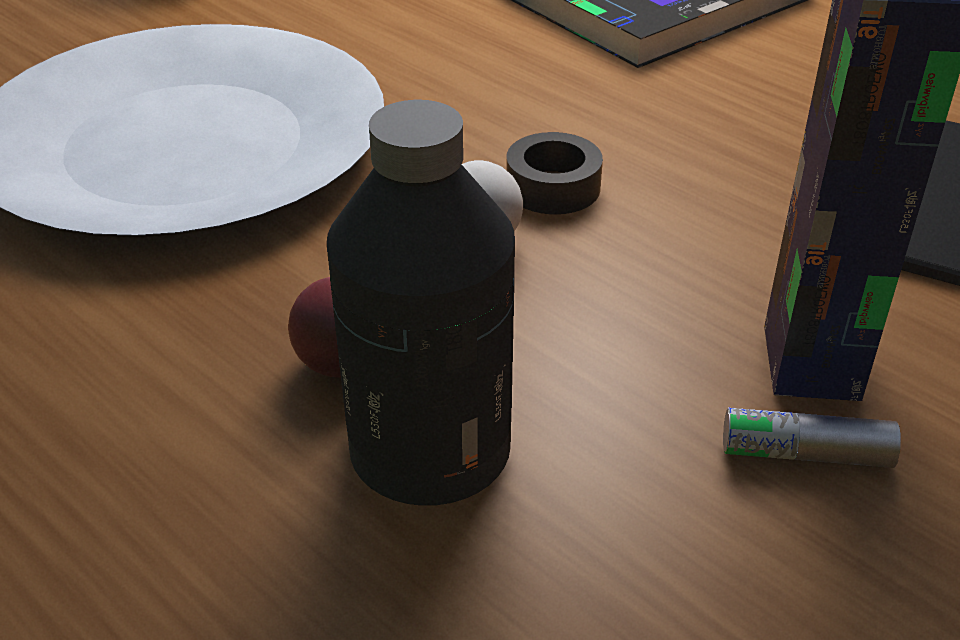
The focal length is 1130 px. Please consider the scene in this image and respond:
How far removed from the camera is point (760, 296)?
0.53m

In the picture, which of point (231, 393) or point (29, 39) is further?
point (29, 39)

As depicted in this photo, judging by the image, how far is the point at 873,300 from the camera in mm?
436

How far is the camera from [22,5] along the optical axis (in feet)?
2.53

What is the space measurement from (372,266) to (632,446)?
146mm

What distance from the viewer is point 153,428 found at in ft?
1.51

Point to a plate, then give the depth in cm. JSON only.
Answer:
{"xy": [180, 128], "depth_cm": 63.6}

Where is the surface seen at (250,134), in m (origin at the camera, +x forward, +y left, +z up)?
(0.630, 0.128, 0.104)

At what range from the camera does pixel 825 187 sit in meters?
0.41

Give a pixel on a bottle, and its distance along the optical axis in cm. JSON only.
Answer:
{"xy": [424, 313], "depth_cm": 36.7}

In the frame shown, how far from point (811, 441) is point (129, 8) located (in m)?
0.56

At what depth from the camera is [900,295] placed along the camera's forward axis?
1.722 ft

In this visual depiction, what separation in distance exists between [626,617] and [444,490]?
8.2 cm

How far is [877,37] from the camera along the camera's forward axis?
368 millimetres

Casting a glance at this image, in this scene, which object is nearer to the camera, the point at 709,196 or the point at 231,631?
the point at 231,631

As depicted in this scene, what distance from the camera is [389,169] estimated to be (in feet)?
1.16

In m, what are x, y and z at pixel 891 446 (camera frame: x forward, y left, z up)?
(0.430, -0.157, -0.048)

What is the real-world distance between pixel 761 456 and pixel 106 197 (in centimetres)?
35.4

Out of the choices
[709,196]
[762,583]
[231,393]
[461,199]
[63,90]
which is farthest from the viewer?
[63,90]
